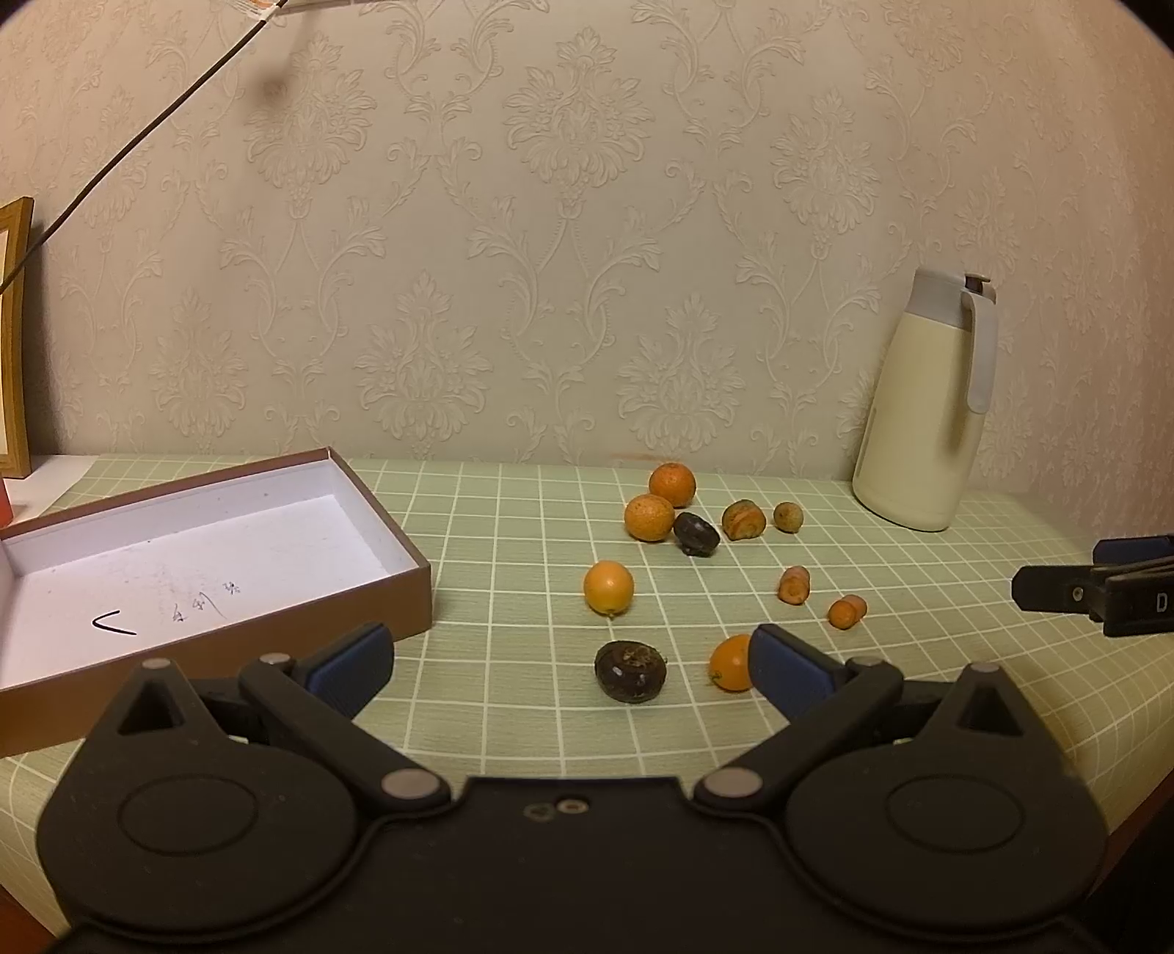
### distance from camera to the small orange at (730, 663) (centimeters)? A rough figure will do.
Roughly 29 centimeters.

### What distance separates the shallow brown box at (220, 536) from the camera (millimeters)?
It's roughly 373 millimeters from the lens.

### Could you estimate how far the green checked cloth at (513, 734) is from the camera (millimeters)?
That's 254 millimeters.

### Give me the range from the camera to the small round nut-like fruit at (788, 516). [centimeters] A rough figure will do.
The depth is 46 centimeters.

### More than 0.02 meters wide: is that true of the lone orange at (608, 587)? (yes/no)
yes

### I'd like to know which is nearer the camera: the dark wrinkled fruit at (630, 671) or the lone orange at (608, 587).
Going with the dark wrinkled fruit.

